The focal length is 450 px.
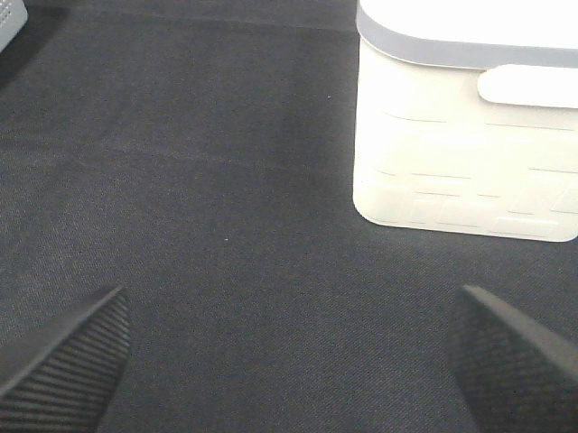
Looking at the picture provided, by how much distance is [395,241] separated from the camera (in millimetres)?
425

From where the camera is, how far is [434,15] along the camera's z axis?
0.302 metres

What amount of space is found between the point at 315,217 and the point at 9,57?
479mm

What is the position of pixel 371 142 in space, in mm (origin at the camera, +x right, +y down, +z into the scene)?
(66, -47, 364)

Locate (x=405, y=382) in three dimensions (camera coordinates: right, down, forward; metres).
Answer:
(0.088, 0.138, 0.345)

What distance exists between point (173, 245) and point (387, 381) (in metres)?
0.218

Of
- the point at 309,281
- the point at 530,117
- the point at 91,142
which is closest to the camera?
the point at 530,117

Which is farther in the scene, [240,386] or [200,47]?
[200,47]

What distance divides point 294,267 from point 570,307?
23.5 cm

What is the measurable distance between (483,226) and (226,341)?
25.2cm

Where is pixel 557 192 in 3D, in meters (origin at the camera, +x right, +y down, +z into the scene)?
(0.219, -0.007, 0.372)

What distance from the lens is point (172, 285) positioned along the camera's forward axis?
394mm

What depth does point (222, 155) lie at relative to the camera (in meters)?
0.494

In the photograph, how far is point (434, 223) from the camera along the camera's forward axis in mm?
421

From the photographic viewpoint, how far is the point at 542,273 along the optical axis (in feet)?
1.330

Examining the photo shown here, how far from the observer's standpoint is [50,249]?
416 mm

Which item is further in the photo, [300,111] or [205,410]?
[300,111]

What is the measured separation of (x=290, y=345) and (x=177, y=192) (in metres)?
0.195

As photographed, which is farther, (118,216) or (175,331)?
(118,216)

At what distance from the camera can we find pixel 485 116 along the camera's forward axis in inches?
12.66

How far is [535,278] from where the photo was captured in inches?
15.83

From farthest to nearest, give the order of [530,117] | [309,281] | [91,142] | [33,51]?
1. [33,51]
2. [91,142]
3. [309,281]
4. [530,117]

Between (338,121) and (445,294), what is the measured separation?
0.237 meters
